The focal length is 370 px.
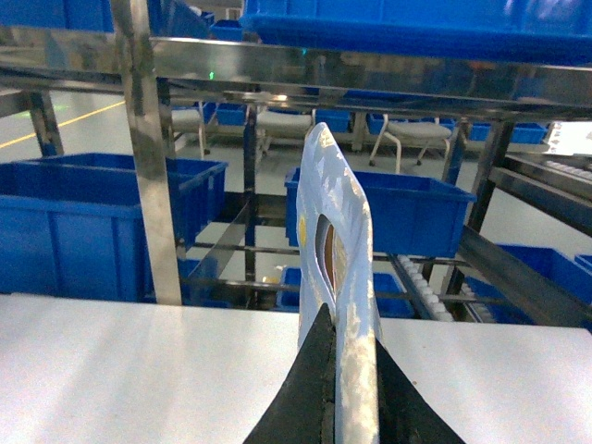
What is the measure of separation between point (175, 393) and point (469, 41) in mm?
487

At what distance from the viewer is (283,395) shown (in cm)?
6.8

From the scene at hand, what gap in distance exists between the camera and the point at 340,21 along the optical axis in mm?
352

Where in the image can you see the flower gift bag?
(335, 240)

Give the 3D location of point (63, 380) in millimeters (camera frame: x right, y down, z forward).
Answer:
(-276, 170, 420)

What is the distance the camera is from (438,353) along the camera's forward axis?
19.28 inches

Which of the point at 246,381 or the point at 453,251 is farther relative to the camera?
the point at 453,251

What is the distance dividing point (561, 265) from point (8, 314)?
1656 mm

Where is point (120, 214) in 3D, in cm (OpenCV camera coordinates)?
(-27.5, -2.6, 55.2)

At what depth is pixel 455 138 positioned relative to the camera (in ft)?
3.709

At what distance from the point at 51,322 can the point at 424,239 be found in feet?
2.648

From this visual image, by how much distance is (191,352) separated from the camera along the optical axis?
46.6 cm

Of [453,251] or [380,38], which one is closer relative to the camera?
[380,38]

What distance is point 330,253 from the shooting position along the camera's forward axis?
11.8 centimetres

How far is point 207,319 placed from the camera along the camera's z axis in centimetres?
51.5

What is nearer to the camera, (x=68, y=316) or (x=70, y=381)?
(x=70, y=381)

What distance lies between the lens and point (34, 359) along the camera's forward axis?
0.445 metres

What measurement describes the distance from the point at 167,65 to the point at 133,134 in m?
0.092
